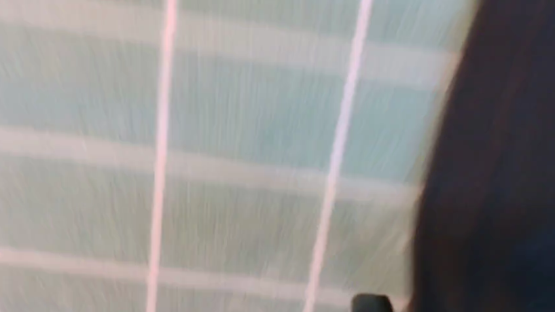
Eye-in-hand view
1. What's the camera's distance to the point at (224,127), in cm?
The point at (224,127) sits about 15.8 centimeters away.
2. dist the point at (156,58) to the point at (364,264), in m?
I get 0.081 meters.
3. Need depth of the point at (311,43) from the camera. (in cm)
Estimated at 14.9 centimeters.
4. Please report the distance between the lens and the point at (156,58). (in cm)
15.3 centimeters, roughly.
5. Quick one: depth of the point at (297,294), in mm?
The depth is 175 millimeters.
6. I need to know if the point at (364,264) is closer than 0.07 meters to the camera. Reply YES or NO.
NO.
